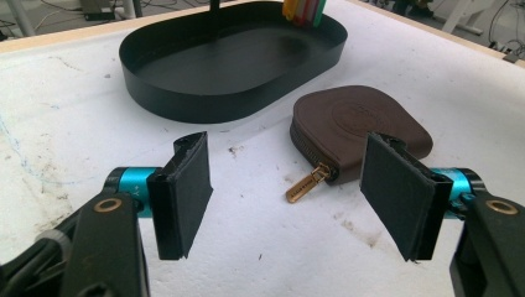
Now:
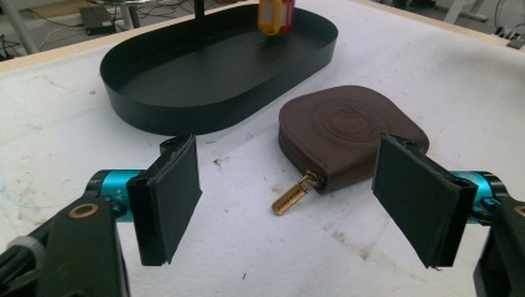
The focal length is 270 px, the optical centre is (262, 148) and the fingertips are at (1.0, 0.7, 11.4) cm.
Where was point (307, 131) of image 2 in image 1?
[320, 126]
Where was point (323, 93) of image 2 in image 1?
[334, 91]
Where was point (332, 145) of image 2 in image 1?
[344, 140]
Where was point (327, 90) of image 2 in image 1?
[337, 89]
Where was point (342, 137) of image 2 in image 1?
[354, 134]
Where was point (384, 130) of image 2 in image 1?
[391, 129]
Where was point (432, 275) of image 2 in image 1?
[431, 264]
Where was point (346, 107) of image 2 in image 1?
[356, 105]
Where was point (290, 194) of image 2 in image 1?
[303, 184]
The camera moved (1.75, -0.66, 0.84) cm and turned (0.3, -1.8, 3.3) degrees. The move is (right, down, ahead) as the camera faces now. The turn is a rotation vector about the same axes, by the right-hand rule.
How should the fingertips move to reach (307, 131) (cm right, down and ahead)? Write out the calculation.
Same point in image 1: (320, 126)
Lens distortion: small
Corrected for the turn = (320, 126) rotated by (-0.3, 1.8, -3.3) degrees = (328, 124)
Parallax in x = 328 − 307 = 21 px
Pixels from centre = 328 − 262 = 66 px
Depth = (focal length × move right − pixels from centre × move ahead) / parallax = (270 × 1.75 − 66 × 0.84) / 21 = (472.5 − 55.44) / 21 = 417.06 / 21 = 19.9 cm
Right of the camera = (x − centre x) × depth / focal length = (307 − 262) × 19.9 / 270 = 3.3 cm
Down from the camera = (y − centre y) × depth / focal length = (131 − 148) × 19.9 / 270 = -1.3 cm
Offset = (right, down, depth) − fingertips = (3.3, -1.3, 19.9) − (1.0, 0.7, 11.4) = (2.3, -2.0, 8.5) cm
Would the fingertips close on that exact spot? no
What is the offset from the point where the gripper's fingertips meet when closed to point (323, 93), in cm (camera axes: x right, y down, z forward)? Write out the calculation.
Same point in image 1: (334, 91)
Lens distortion: small
Corrected for the turn = (334, 91) rotated by (-0.3, 1.8, -3.3) degrees = (340, 88)
Parallax in x = 340 − 323 = 17 px
Pixels from centre = 340 − 262 = 78 px
Depth = (focal length × move right − pixels from centre × move ahead) / parallax = (270 × 1.75 − 78 × 0.84) / 17 = (472.5 − 65.52) / 17 = 406.98 / 17 = 23.9 cm
Right of the camera = (x − centre x) × depth / focal length = (323 − 262) × 23.9 / 270 = 5.4 cm
Down from the camera = (y − centre y) × depth / focal length = (93 − 148) × 23.9 / 270 = -4.9 cm
Offset = (right, down, depth) − fingertips = (5.4, -4.9, 23.9) − (1.0, 0.7, 11.4) = (4.4, -5.6, 12.5) cm
Would the fingertips close on that exact spot? no
